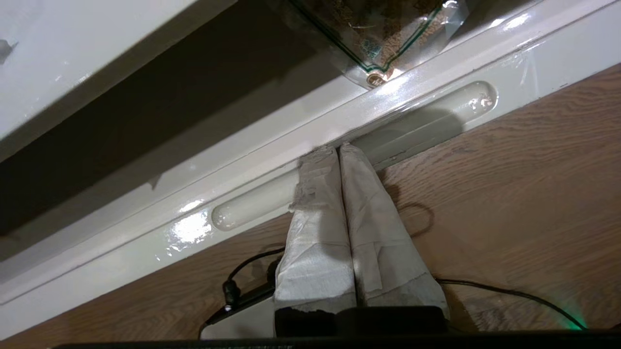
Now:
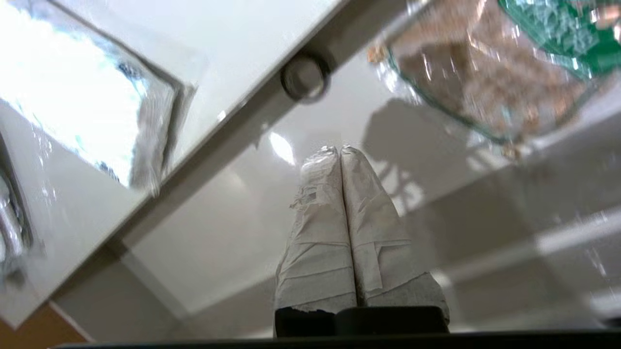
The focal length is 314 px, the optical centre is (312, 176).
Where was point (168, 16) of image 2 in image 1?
out of view
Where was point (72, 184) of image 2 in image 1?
out of view
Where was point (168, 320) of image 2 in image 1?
out of view
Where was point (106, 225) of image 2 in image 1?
out of view
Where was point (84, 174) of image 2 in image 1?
out of view
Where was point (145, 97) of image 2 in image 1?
out of view
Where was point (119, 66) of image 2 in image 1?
out of view
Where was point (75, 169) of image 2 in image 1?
out of view
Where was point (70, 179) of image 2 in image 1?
out of view
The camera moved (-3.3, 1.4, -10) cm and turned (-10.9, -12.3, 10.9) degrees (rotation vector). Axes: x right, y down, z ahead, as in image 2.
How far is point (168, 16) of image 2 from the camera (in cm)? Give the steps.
In image 1: out of view, so can't triangulate
Depth ≈ 20.9 cm
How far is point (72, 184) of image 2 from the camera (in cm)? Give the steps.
In image 1: out of view, so can't triangulate
Depth ≈ 32.9 cm
